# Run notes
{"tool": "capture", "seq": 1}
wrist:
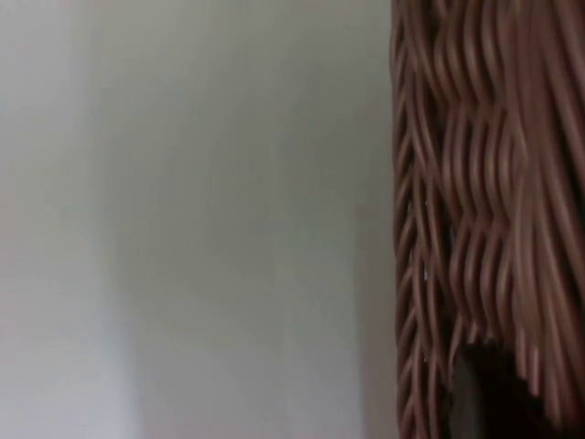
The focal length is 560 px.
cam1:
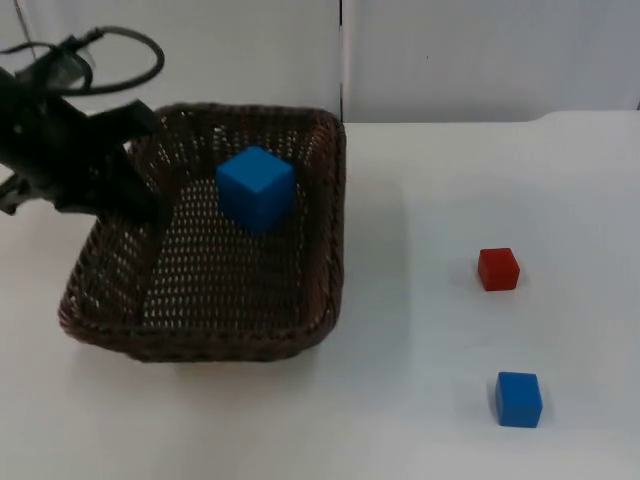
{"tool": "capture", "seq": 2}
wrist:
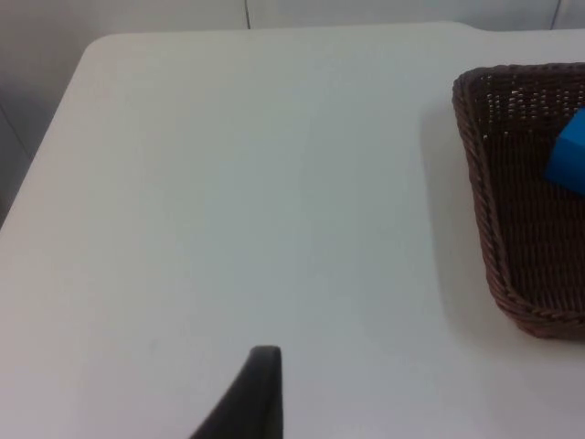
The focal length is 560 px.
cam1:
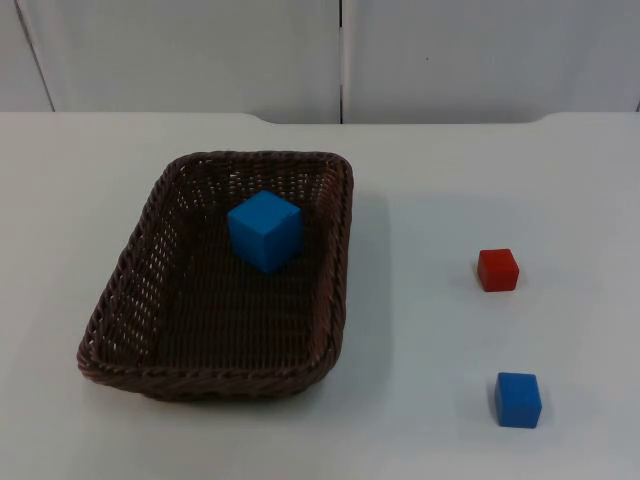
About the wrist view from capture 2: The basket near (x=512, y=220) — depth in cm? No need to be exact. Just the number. 50
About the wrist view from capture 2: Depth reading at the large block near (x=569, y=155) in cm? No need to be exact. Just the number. 49
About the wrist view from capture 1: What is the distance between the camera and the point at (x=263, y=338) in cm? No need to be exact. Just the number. 19
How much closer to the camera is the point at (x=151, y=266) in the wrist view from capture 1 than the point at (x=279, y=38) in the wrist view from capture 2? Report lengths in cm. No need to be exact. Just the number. 57
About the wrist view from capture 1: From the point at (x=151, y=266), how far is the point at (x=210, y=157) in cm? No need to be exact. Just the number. 4
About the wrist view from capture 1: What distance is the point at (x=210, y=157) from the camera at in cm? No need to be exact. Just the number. 18
